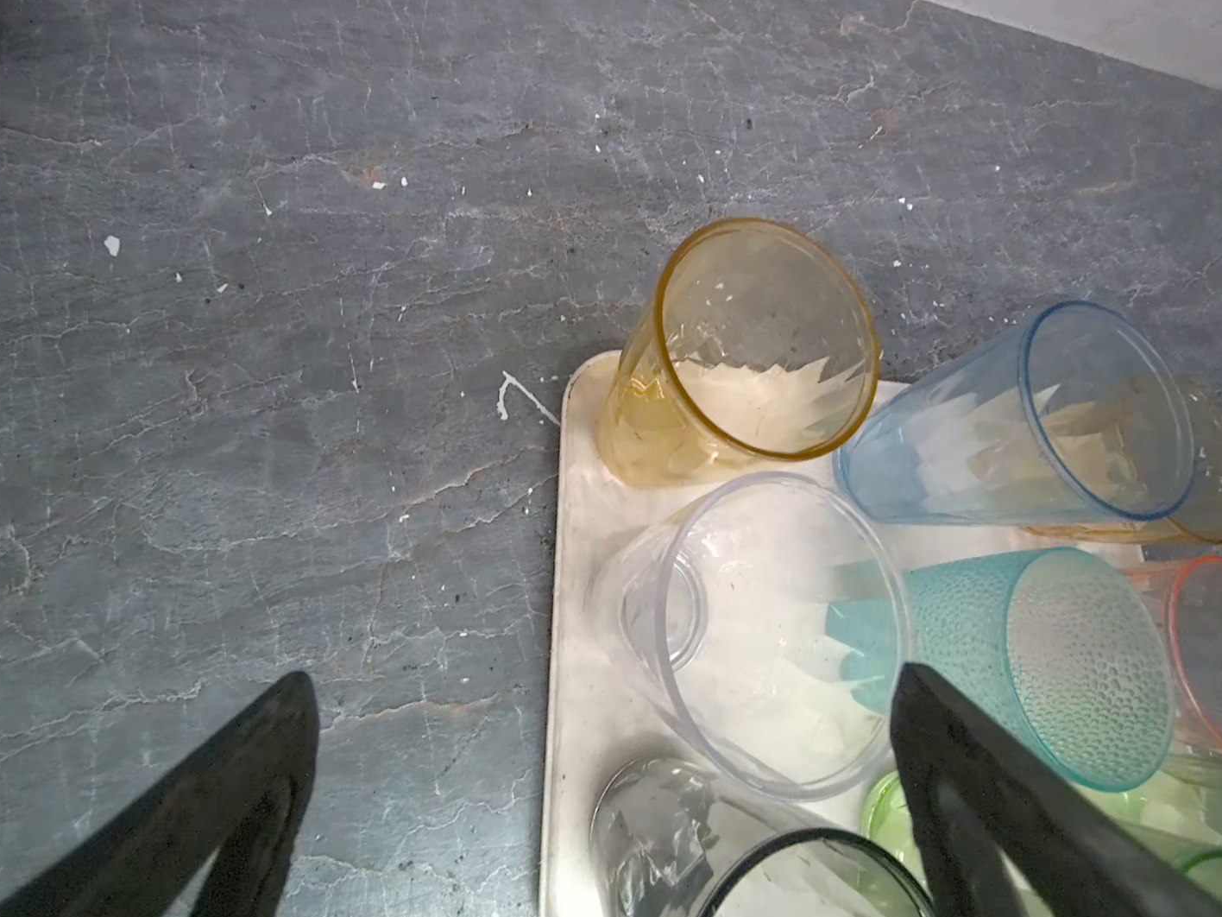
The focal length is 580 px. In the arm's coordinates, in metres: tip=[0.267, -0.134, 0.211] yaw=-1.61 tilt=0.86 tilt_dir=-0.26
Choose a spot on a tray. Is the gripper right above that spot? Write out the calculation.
Tray: pixel (605, 726)
Going straight down, the gripper lands at: (497, 654)
Gap right in the image ~ 0.052 m
Gap up in the image ~ -0.030 m
Image right, in the arm's axes = (cos(yaw), sin(yaw)) = (cos(-1.61), sin(-1.61)) = (-0.039, -0.999)
Image up, in the arm's axes = (-sin(yaw), cos(yaw)) = (0.999, -0.039)
Move = gap right * image right + gap up * image up = 0.052 * (-0.039, -0.999) + (-0.030) * (0.999, -0.039) = (-0.032, -0.051) m
New position = tip + move = (0.267, -0.134) + (-0.032, -0.051) = (0.235, -0.185) m
Length of the move = sqrt((-0.032)**2 + (-0.051)**2) = 0.060 m
Lined up (within 0.02 m)? 0.060 >= 0.02, so no
